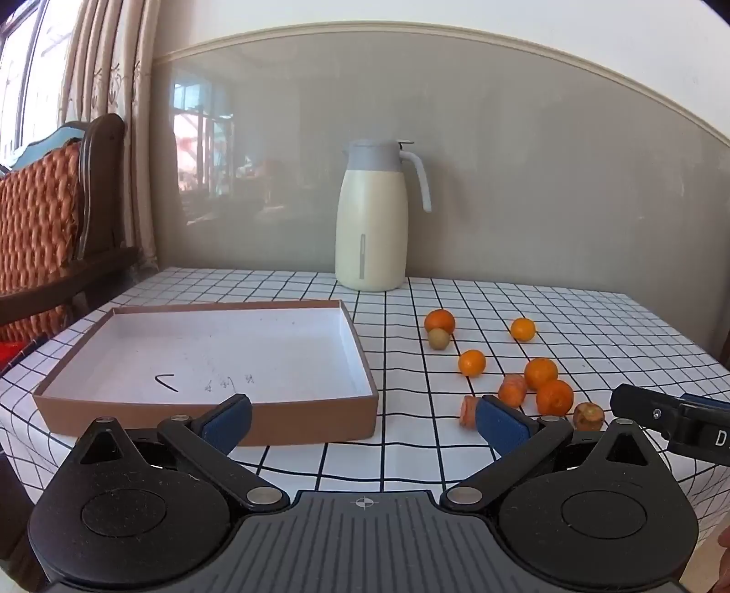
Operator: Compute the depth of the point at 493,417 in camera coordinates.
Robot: 118 mm
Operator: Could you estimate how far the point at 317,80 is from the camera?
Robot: 582 mm
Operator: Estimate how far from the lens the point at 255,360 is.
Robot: 373 mm
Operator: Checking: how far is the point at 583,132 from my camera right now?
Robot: 571 mm
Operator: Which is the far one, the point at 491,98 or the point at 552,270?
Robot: the point at 552,270
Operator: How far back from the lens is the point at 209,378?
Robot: 338 mm
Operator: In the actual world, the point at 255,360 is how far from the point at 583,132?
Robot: 799 mm
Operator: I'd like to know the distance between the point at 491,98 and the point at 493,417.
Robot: 703 mm
